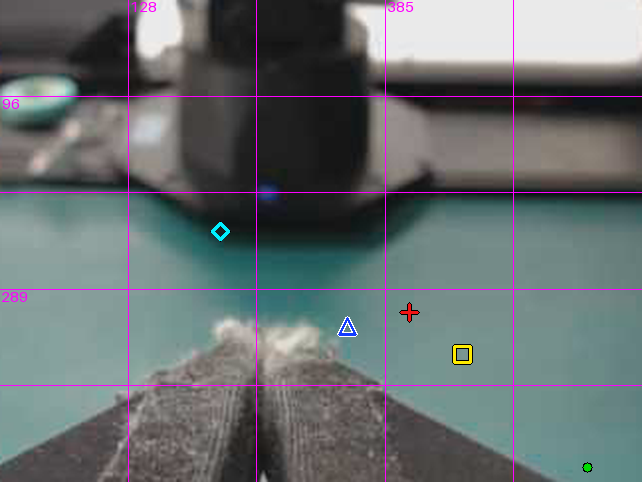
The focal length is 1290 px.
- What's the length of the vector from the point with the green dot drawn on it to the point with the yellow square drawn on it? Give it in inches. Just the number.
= 4.1
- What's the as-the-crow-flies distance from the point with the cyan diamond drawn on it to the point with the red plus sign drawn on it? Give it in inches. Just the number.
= 5.5
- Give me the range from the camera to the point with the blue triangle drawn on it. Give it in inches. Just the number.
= 27.7
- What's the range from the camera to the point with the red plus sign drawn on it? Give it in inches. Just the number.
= 28.3
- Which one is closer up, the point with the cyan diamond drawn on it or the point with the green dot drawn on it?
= point with the green dot drawn on it
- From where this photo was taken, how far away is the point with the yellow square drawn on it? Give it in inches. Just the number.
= 27.0
